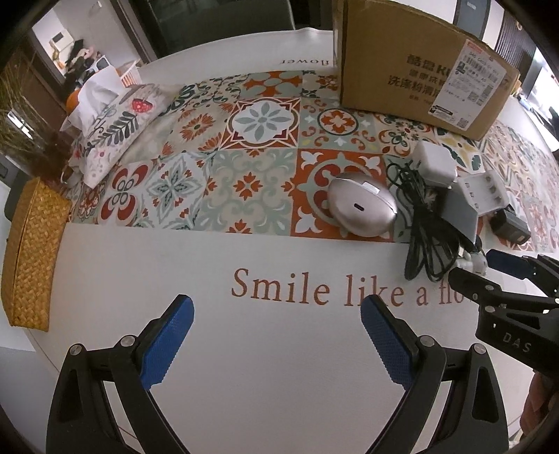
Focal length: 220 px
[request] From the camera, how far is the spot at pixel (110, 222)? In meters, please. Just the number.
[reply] 0.223
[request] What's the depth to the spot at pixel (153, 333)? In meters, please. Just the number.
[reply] 0.073
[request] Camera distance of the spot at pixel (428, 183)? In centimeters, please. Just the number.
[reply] 17.6
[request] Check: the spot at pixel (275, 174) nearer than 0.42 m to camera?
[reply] yes
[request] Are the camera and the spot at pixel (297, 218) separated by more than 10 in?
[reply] no
